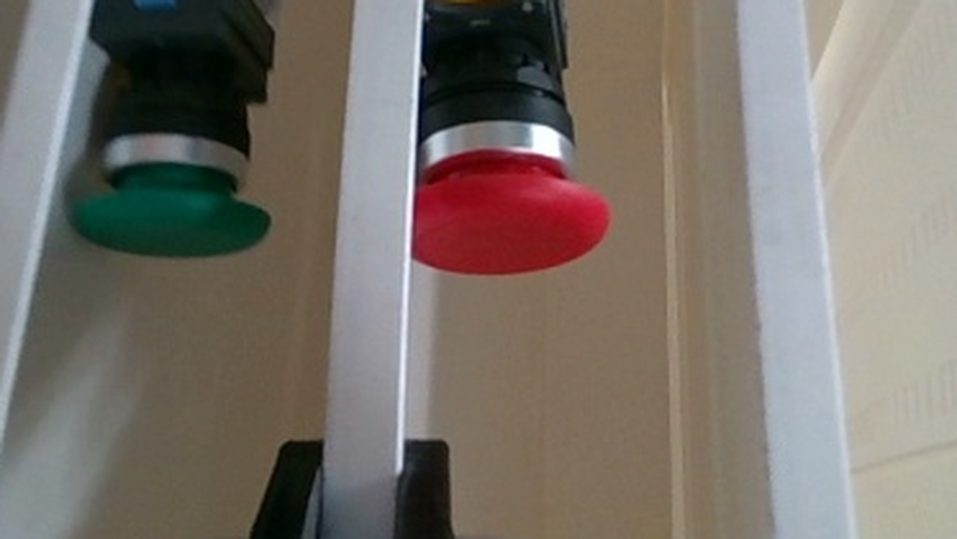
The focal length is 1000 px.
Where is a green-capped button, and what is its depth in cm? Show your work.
Location: (175, 114)
Edges: (107, 58), (273, 64)
Apparent size = sqrt((273 - 107)**2 + (64 - 58)**2) = 166 px
Real size ~ 3.4 cm
Distance = focal length * real size / apparent size = 1000 * 3.4 / 166 = 20.5 cm
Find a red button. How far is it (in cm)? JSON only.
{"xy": [501, 139], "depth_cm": 16.8}
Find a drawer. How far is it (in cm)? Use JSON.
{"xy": [381, 216], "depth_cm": 15.8}
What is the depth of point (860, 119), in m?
0.368
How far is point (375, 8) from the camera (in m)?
0.171
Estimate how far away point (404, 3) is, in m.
0.170
